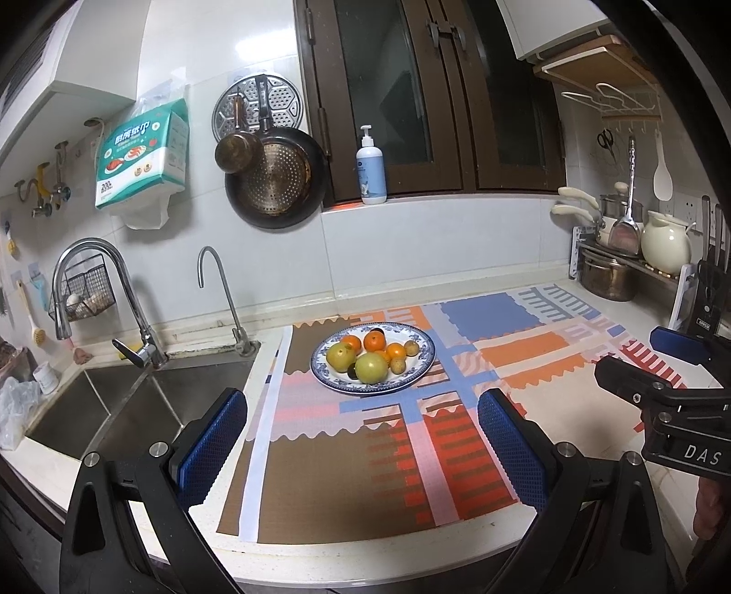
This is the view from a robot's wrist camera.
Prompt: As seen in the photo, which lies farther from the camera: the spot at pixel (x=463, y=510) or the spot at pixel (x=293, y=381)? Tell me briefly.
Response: The farther one is the spot at pixel (x=293, y=381).

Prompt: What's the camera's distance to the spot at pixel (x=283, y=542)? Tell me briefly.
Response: Roughly 20.3 centimetres.

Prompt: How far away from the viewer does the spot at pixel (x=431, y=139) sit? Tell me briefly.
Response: Looks like 59.2 centimetres.

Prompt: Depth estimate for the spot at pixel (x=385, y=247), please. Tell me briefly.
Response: Estimated at 63.0 centimetres.

